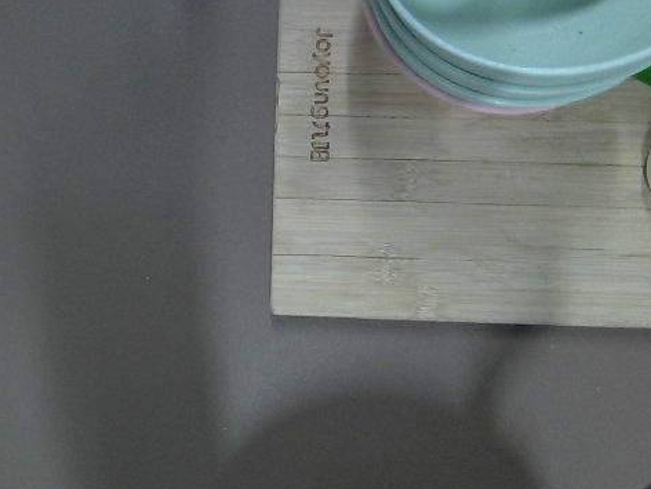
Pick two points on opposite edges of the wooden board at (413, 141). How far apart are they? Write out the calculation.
Physical span ≈ 19.5 cm
Edge pixels: (276, 137), (647, 150)
Apparent span = √((647 − 276)² + (150 − 137)²) = 371 px
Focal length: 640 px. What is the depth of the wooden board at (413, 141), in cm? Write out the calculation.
Distance from the camera = focal length × physical span / apparent span = 640 × 19.5 / 371 = 33.6 cm
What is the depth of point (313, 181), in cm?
34.5
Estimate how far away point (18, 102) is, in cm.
36.3
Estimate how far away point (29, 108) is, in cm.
36.3
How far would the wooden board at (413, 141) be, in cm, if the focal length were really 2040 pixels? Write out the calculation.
Distance from the camera = focal length × physical span / apparent span = 2040 × 19.5 / 371 = 107.2 cm
